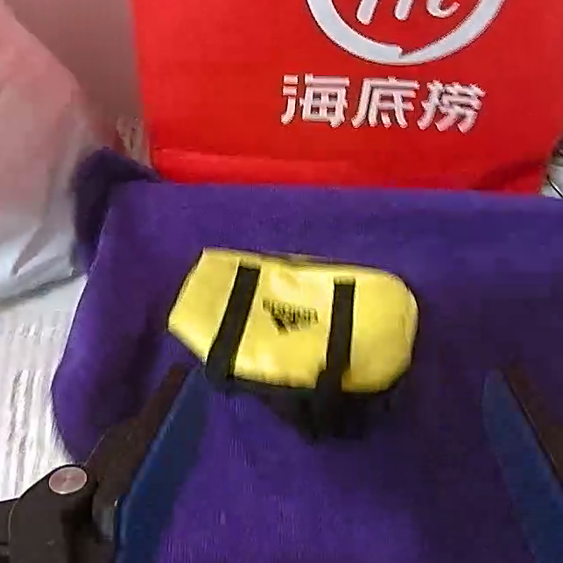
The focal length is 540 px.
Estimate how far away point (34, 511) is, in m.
0.063
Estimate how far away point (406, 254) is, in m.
0.296
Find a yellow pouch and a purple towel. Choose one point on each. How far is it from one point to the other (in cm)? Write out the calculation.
Yellow pouch: at (264, 320), depth ≈ 23.9 cm
Purple towel: at (390, 530), depth ≈ 20.5 cm
Difference across the image ≈ 10.3 cm
Depth difference = 23.9 − 20.5 = 3.4 cm
Total distance = √(difference across the image² + depth difference²) = √(10.3² + 3.4²) = 10.8 cm
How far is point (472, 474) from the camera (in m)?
0.227
